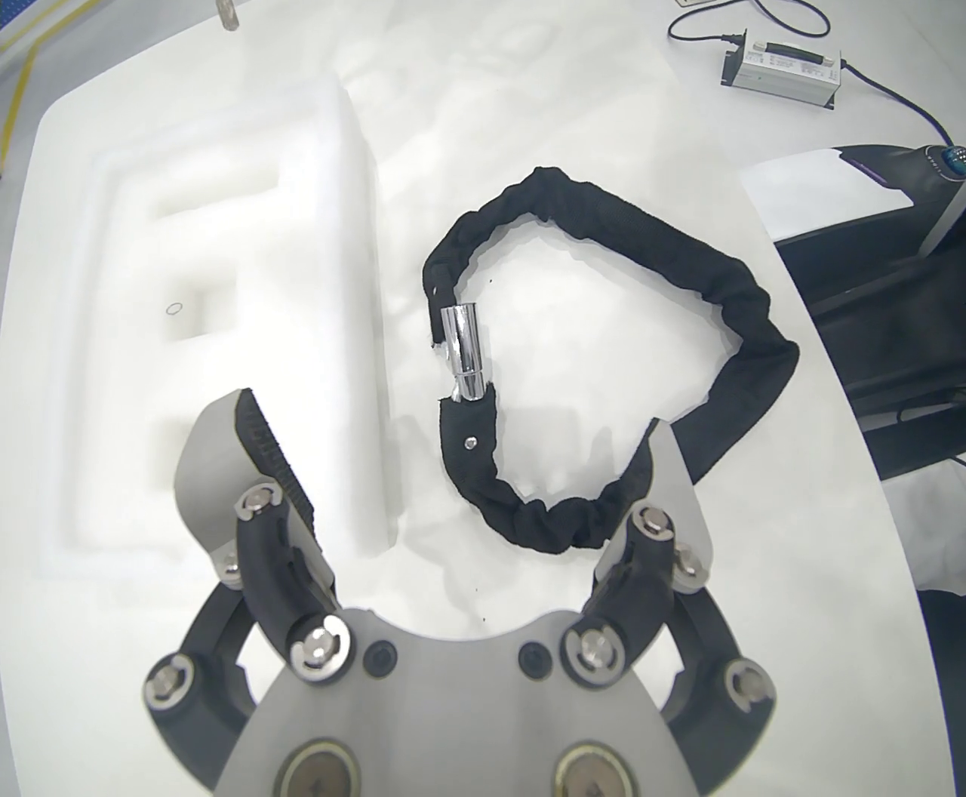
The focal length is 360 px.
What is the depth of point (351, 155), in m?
0.240
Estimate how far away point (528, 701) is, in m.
0.054
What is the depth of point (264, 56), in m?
0.302
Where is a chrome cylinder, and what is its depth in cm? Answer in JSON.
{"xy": [465, 352], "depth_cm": 18.4}
